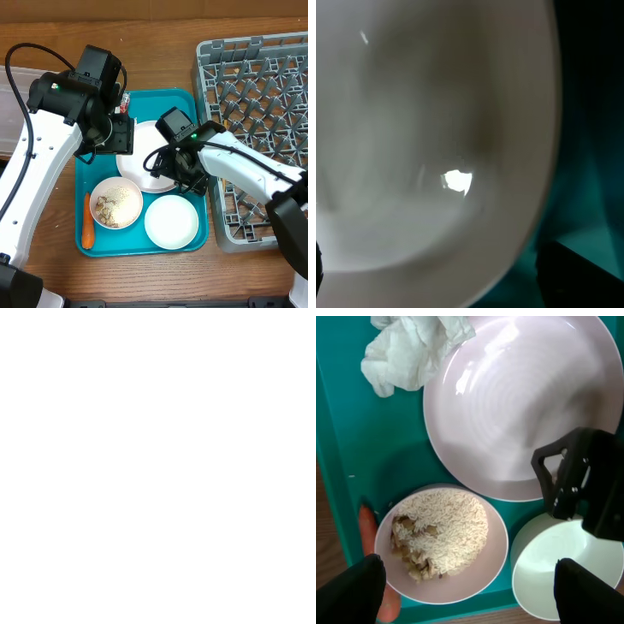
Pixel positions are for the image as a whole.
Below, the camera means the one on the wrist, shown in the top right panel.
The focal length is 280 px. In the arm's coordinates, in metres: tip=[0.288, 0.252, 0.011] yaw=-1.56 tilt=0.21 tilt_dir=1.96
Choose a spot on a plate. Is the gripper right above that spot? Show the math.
Plate: pixel (372, 128)
Going straight down, the gripper lands at: (437, 222)
Offset right in the image ≈ -0.025 m
Offset up in the image ≈ 0.036 m
Image right, in the arm's axes = (cos(yaw), sin(yaw)) = (cos(-1.56), sin(-1.56)) = (0.011, -1.000)
Image up, in the arm's axes = (-sin(yaw), cos(yaw)) = (1.000, 0.011)
Move = offset right × image right + offset up × image up = -0.025 × (0.011, -1.000) + 0.036 × (1.000, 0.011) = (0.036, 0.025) m
New position = tip + move = (0.288, 0.252) + (0.036, 0.025) = (0.324, 0.277) m
Length of the move = √(0.036² + 0.025²) = 0.044 m
Lined up (within 0.02 m)? 0.044 ≥ 0.02, so no
